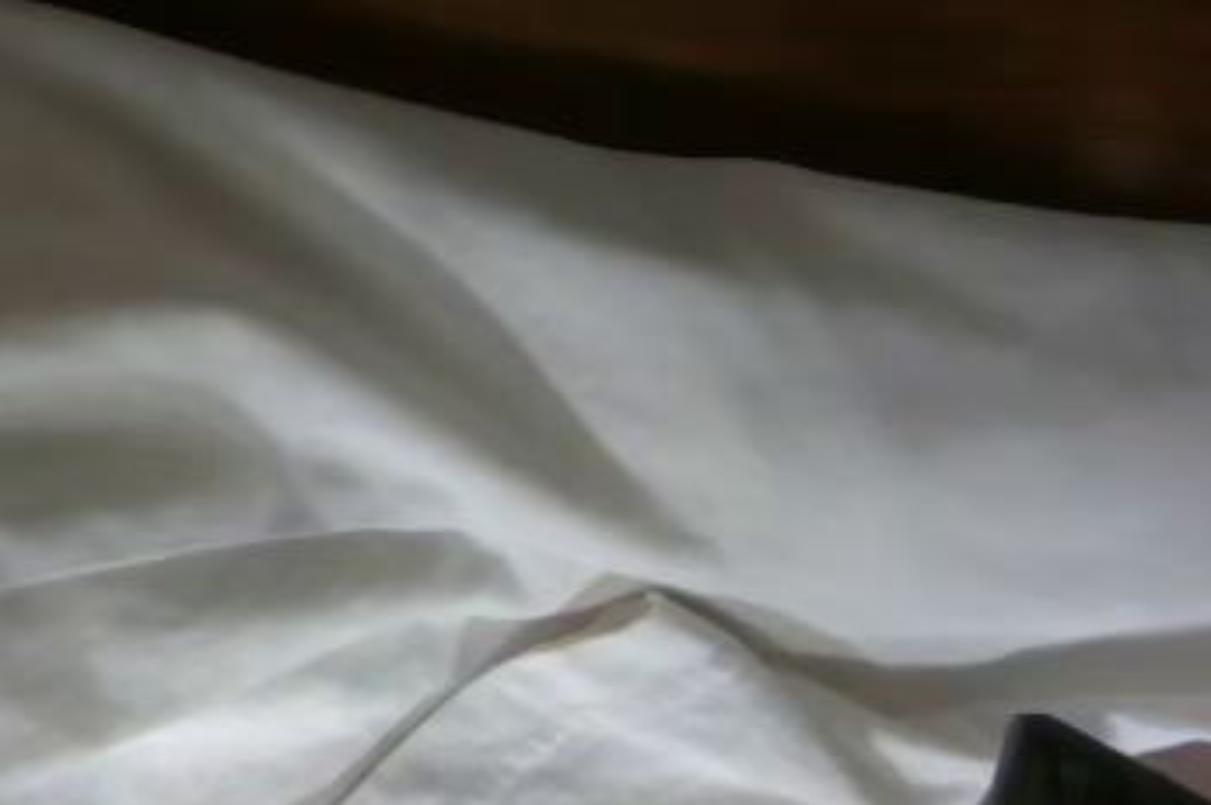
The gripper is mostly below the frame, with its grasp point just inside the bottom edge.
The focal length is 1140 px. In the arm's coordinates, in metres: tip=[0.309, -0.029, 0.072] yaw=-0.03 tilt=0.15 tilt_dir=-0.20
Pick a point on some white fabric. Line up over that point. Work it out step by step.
White fabric: pixel (432, 519)
Going straight down, the gripper lands at: (373, 417)
Error right in the picture ≈ 0.009 m
Error up in the picture ≈ -0.019 m
Picture right, in the arm's axes = (cos(yaw), sin(yaw)) = (cos(-0.03), sin(-0.03)) = (1.000, -0.030)
Picture up, in the arm's axes = (-sin(yaw), cos(yaw)) = (0.030, 1.000)
Move = error right × picture right + error up × picture up = 0.009 × (1.000, -0.030) + (-0.019) × (0.030, 1.000) = (0.008, -0.019) m
Target = tip + move = (0.309, -0.029) + (0.008, -0.019) = (0.317, -0.048) m
Distance to move = √(0.008² + (-0.019)²) = 0.021 m
Lined up to begin with (within 0.02 m)? 0.021 ≥ 0.02, so no
